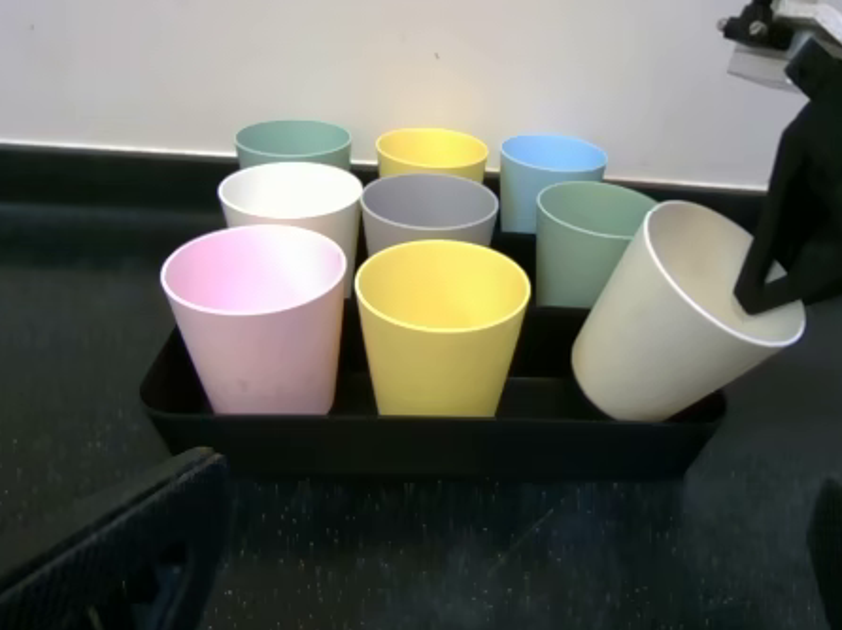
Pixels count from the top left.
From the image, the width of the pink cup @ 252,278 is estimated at 0.064 metres.
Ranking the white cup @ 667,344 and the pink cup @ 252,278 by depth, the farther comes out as the pink cup.
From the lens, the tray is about 0.270 metres away.
